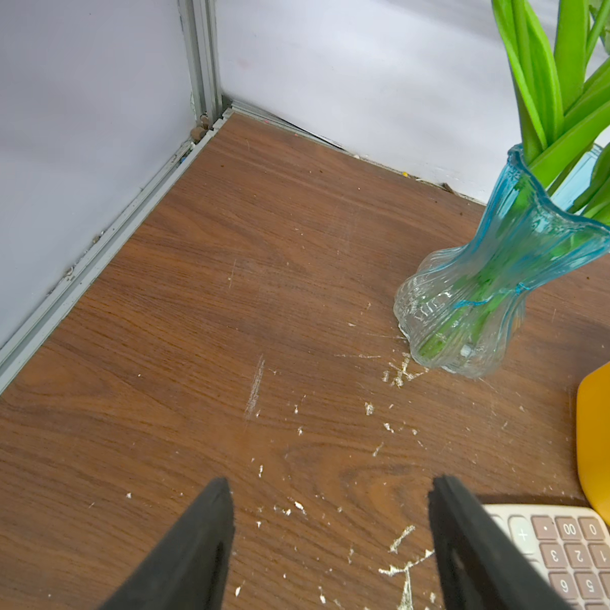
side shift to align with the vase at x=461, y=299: 4 in right.
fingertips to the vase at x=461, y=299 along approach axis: 7 in.
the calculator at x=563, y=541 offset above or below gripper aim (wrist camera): 7 in down.
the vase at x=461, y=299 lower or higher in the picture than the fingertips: Higher.
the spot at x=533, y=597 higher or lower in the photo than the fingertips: Lower.
